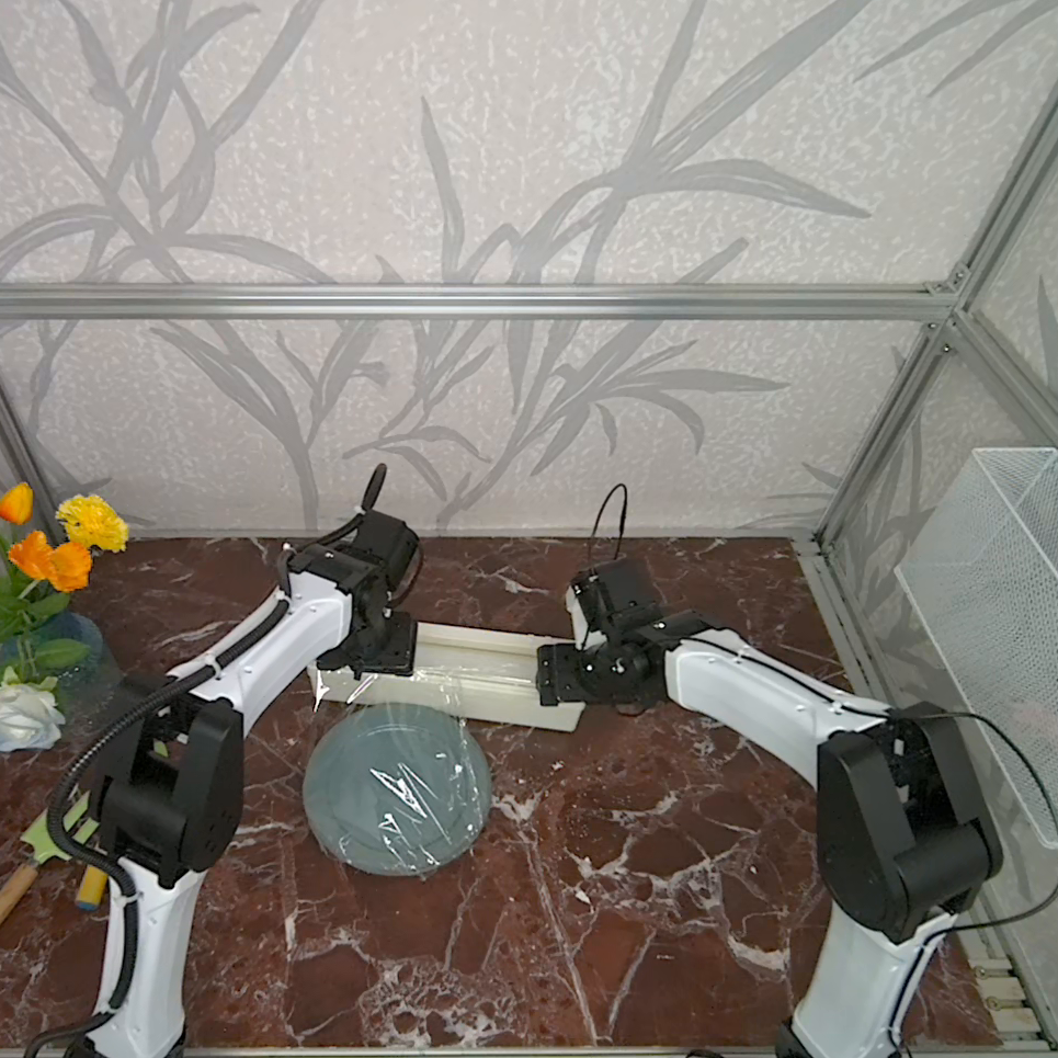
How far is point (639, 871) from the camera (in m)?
0.900
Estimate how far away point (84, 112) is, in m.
0.819
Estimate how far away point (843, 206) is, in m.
0.897
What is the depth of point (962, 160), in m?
0.860
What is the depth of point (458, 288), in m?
0.965
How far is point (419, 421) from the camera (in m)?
1.121
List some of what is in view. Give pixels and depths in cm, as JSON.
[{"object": "flower bouquet in glass vase", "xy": [25, 612], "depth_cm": 85.4}, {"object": "green garden fork wooden handle", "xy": [16, 884], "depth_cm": 88.0}]
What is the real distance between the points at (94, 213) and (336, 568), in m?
0.527
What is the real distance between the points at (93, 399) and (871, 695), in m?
1.117
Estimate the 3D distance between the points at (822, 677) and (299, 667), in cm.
76.4
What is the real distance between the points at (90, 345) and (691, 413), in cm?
80.2
